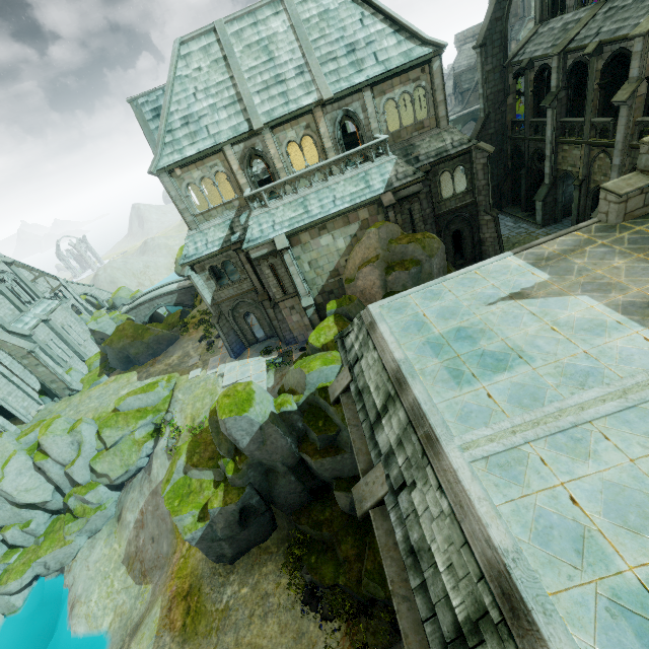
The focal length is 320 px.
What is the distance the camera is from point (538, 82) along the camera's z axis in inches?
981

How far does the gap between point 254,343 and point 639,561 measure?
25196 mm

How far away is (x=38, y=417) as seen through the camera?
31031mm

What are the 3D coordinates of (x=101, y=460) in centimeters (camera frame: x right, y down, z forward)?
(-1683, 1031, 2453)

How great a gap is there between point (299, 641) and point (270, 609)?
1.90m

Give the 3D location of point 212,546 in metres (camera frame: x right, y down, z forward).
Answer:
(-5.62, 11.12, 16.28)

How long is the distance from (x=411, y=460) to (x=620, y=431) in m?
3.28

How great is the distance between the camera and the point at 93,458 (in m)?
24.6

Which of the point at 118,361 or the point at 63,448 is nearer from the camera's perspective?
the point at 63,448

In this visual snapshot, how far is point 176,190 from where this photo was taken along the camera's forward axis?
2083 cm

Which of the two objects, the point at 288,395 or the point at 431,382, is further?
the point at 288,395

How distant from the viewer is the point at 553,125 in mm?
23891

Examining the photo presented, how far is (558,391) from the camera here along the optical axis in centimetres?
566

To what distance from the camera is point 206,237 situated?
22.2 meters

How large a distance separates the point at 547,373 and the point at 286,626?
16375mm

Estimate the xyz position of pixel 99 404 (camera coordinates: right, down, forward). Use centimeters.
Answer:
(-2003, 710, 2894)

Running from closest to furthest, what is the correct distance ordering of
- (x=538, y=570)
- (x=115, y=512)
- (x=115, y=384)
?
(x=538, y=570) → (x=115, y=512) → (x=115, y=384)

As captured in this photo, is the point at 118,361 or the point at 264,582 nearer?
the point at 264,582

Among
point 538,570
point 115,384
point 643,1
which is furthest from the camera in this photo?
point 115,384

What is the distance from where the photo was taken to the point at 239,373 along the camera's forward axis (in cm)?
2455

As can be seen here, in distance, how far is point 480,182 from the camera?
72.1ft

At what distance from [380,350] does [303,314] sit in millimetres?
15405

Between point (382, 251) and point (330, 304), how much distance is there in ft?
14.2
